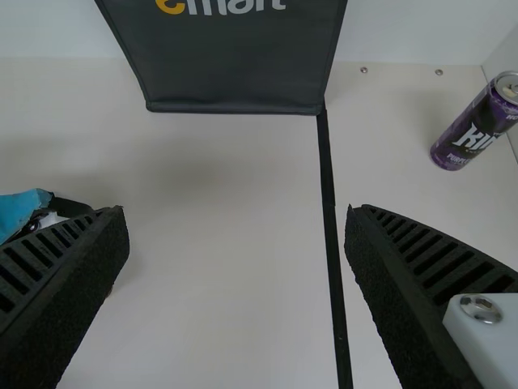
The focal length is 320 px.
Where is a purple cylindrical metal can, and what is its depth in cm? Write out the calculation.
Position in the image: (491, 113)
Edge pixels: (466, 108), (497, 137)
Size in pixels = √((497 − 466)² + (137 − 108)²) = 42 px
Real size ≈ 5.3 cm
Depth = focal length × real size ÷ size in pixels = 320 × 5.3 ÷ 42 = 40.4 cm
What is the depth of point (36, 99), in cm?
54.5
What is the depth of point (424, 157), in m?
0.511
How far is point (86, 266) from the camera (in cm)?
8.5
